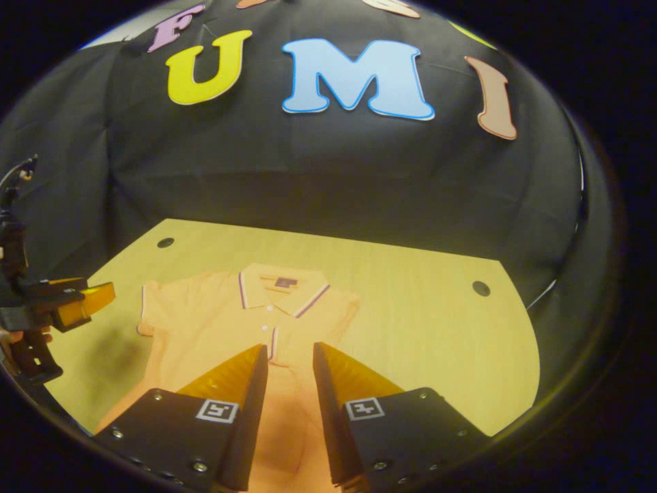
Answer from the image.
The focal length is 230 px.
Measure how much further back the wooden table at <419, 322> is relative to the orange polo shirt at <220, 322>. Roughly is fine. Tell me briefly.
The gap is 5 cm.
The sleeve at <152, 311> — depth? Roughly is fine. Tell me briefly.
Close to 28 cm.
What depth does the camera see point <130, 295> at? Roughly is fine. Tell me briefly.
31 cm.
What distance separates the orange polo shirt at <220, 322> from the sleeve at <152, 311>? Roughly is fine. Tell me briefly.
I'd say 14 cm.
